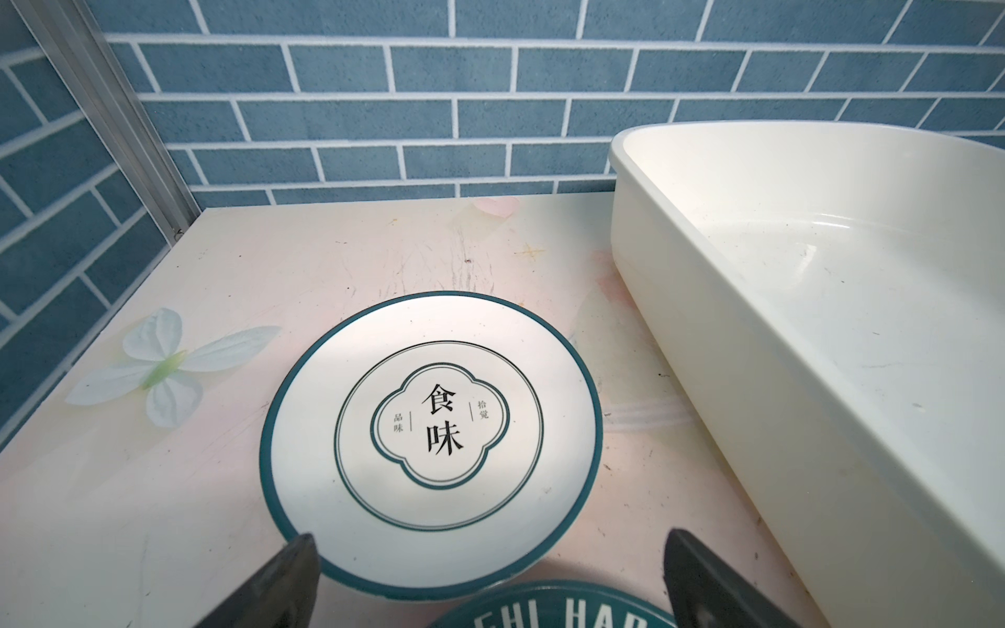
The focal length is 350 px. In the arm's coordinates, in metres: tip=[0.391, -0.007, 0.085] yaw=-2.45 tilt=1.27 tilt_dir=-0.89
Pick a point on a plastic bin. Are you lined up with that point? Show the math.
Plastic bin: at (788, 233)
Going straight down, the gripper lands at: (481, 608)
Offset right in the picture ≈ 0.296 m
Offset up in the picture ≈ 0.279 m
Picture right, in the arm's axes = (cos(yaw), sin(yaw)) = (cos(-2.45), sin(-2.45)) = (-0.770, -0.638)
Picture up, in the arm's axes = (-sin(yaw), cos(yaw)) = (0.638, -0.770)
Move = offset right × picture right + offset up × picture up = 0.296 × (-0.770, -0.638) + 0.279 × (0.638, -0.770) = (-0.050, -0.404) m
Target = tip + move = (0.391, -0.007) + (-0.050, -0.404) = (0.341, -0.411) m
Distance to move = √((-0.050)² + (-0.404)²) = 0.407 m
Lined up (within 0.02 m)? 0.407 ≥ 0.02, so no
